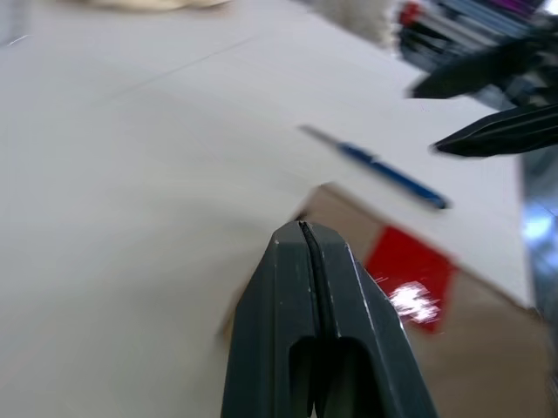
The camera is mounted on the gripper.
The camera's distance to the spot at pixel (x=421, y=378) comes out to 56 millimeters.
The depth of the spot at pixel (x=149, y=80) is 300 millimeters.
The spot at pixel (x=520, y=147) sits 167 millimeters from the camera.
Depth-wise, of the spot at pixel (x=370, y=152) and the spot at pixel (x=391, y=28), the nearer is the spot at pixel (x=370, y=152).
